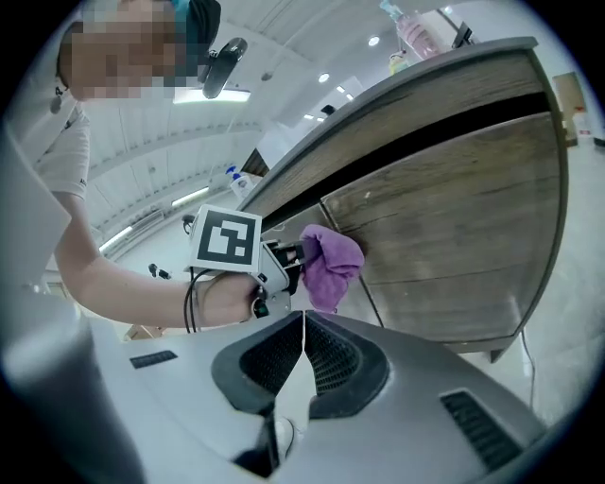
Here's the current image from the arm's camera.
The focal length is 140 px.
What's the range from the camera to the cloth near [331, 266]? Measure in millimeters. Maybe 216 millimeters.
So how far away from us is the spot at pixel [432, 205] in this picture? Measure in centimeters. The spot at pixel [432, 205] sits about 14.4 centimeters away.
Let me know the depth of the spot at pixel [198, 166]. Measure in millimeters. The camera is 2884 millimeters from the spot at pixel [198, 166].
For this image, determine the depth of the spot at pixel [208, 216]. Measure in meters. The spot at pixel [208, 216] sits about 0.123 meters away.
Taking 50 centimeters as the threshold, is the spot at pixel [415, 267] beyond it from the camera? no
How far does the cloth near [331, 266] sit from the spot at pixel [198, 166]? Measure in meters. Just about 4.268 meters.
